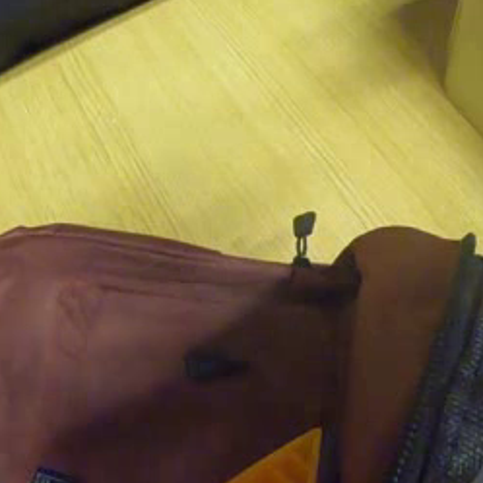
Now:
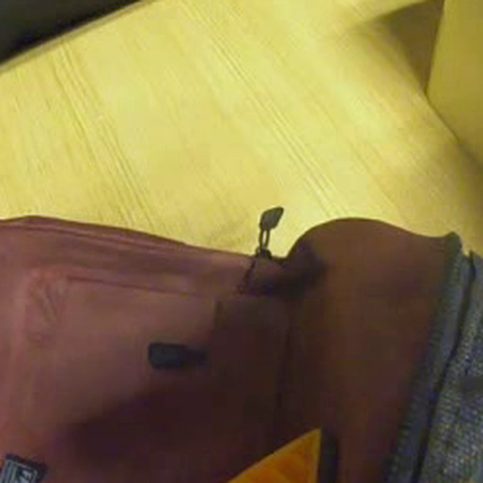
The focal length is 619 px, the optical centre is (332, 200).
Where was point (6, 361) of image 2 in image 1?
[35, 372]
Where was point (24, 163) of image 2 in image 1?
[38, 170]
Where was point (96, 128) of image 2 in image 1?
[110, 132]
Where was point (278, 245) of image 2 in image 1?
[318, 253]
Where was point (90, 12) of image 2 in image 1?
[98, 14]
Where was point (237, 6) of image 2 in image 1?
[247, 5]
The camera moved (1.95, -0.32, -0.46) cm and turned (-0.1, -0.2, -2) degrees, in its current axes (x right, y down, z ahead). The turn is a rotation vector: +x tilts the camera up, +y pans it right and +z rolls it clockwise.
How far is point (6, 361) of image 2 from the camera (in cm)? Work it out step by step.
Same point in image 1: (35, 372)
Lens distortion: too large to triangulate
Depth by eye ≈ 31.3 cm
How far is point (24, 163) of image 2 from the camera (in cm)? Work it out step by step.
Same point in image 1: (38, 170)
Lens distortion: too large to triangulate
Depth by eye ≈ 45.7 cm
